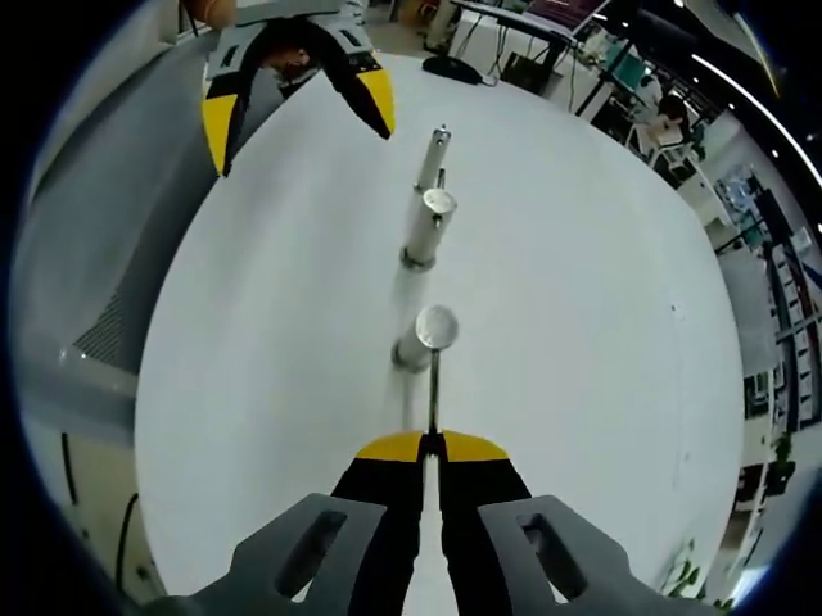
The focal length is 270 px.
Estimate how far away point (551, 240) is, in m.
0.241
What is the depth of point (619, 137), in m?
1.425
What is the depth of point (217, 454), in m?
0.119
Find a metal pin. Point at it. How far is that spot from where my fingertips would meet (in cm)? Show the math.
Where the fingertips would meet: pixel (432, 437), depth ≈ 12.5 cm
Metal pin: pixel (432, 333), depth ≈ 11.2 cm
Forward = object depth - fingertip depth = 11.2 - 12.5 = -1.3 cm
Right of the fingertips ≈ -0.1 cm
Down from the fingertips ≈ -5.4 cm
Straight-line distance = sqrt(forward^2 + right^2 + down^2) = sqrt((-1.3)^2 + (-0.1)^2 + (-5.4)^2) = 5.6 cm
